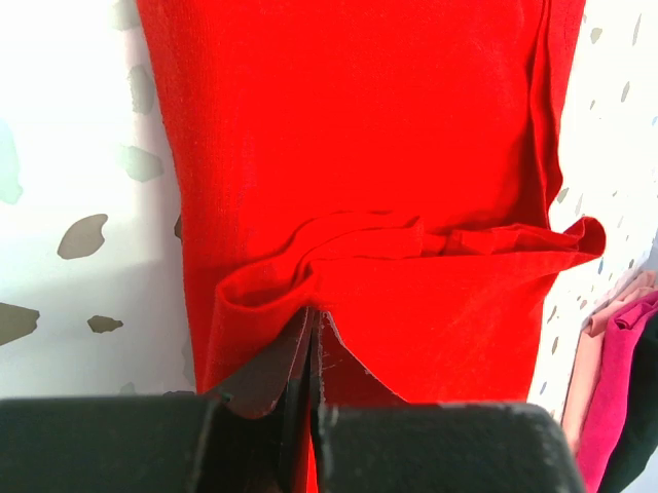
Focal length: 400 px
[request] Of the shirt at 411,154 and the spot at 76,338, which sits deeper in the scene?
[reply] The shirt at 411,154.
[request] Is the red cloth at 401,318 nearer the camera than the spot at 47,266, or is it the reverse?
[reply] The spot at 47,266.
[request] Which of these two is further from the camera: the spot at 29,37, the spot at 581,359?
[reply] The spot at 581,359.
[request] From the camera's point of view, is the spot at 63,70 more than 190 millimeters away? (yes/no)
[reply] No.
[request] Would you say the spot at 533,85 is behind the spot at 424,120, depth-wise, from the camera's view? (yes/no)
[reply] Yes.
